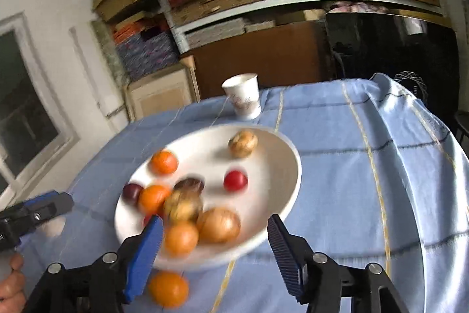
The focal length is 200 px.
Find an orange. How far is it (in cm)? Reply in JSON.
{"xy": [153, 197], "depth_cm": 24.7}
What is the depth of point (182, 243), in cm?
18.1
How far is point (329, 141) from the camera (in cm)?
28.0
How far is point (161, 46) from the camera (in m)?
1.28
